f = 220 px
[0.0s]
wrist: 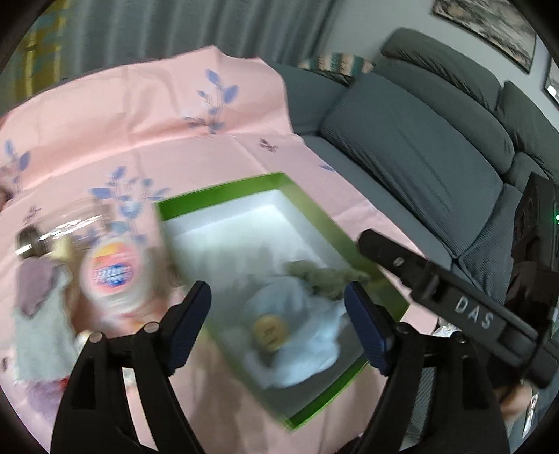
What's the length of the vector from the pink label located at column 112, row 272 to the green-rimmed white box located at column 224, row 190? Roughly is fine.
18 cm
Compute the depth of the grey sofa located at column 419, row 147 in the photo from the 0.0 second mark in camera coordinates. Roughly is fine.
52 cm
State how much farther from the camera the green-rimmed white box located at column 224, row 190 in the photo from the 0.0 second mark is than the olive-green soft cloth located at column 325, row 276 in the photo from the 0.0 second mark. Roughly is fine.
6 cm
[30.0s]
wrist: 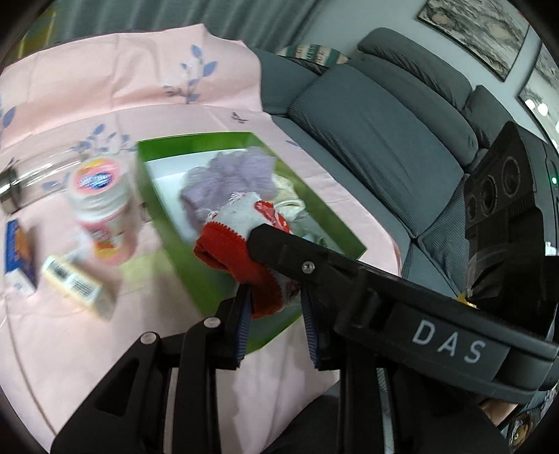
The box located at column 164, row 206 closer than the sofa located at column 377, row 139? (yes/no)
Yes
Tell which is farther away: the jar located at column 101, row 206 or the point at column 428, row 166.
The point at column 428, row 166
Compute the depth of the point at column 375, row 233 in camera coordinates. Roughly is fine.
47 cm
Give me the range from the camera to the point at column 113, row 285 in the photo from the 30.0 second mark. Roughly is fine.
17 cm
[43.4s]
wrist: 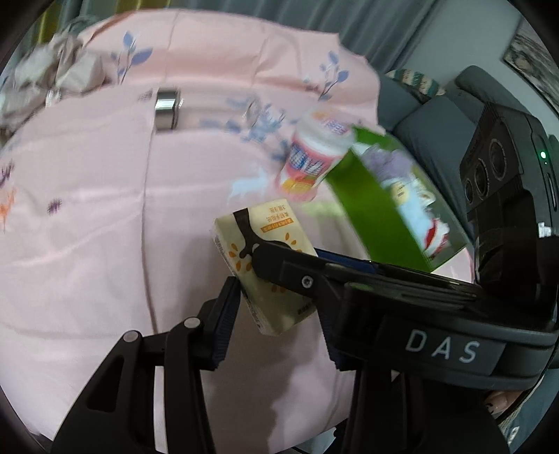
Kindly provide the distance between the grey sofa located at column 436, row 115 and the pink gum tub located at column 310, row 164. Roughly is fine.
85 cm
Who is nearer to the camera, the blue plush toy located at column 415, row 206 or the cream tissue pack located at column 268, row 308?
The cream tissue pack
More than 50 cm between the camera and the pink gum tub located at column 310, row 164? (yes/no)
No
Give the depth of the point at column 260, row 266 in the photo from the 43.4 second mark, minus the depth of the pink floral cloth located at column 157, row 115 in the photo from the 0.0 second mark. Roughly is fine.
-30 cm
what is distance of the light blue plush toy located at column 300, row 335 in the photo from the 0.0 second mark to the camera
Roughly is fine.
16 cm
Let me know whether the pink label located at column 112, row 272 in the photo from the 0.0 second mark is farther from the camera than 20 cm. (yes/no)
No
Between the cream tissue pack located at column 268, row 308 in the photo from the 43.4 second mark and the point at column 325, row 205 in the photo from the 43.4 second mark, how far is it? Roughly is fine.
20 cm
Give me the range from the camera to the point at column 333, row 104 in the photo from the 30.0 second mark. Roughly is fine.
66 cm
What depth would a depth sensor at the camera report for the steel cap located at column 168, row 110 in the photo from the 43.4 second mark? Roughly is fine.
23 cm
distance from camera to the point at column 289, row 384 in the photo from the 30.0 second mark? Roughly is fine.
18 cm
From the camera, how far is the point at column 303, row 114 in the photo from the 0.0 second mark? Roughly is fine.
68 cm
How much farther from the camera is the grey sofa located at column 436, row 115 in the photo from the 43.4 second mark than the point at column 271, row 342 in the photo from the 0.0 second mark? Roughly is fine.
48 cm
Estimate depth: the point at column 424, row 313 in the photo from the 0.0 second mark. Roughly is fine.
32 cm
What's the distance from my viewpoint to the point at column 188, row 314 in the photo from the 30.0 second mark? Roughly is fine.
19 cm
